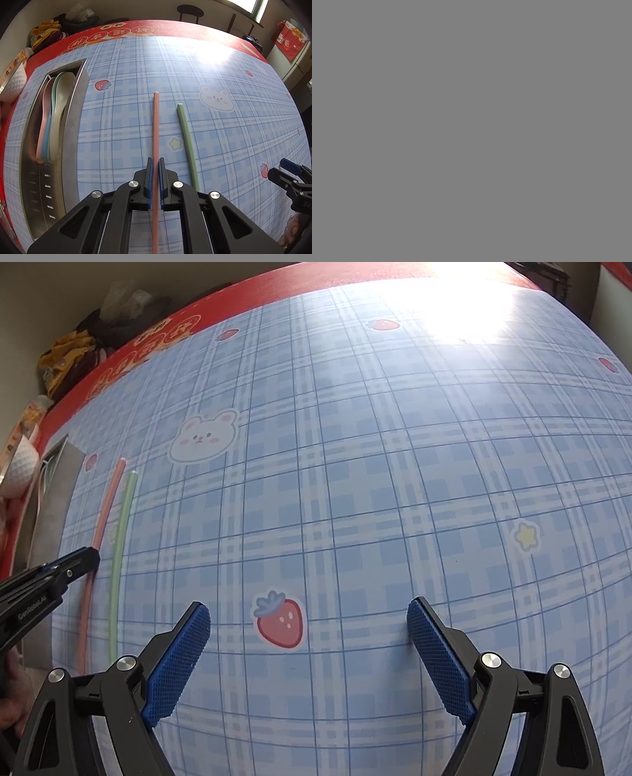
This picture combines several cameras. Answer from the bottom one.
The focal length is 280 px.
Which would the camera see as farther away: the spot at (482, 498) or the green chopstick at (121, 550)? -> The green chopstick at (121, 550) is the more distant one.
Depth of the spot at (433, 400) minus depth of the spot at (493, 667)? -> Roughly 9.7 centimetres.
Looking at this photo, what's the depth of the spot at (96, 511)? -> Estimated at 21.0 centimetres.
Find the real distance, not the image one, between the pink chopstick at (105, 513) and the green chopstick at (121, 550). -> Somewhere around 5.1 centimetres.
